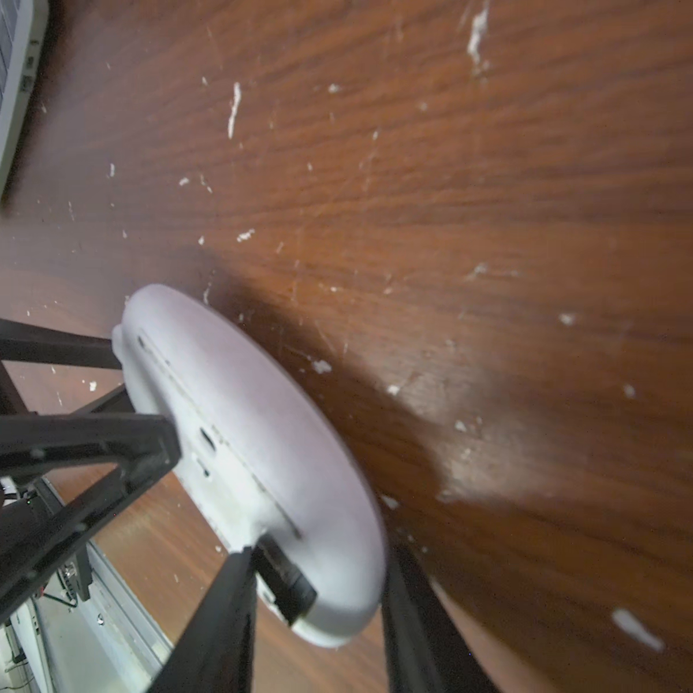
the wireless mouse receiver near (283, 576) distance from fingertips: 0.008m.
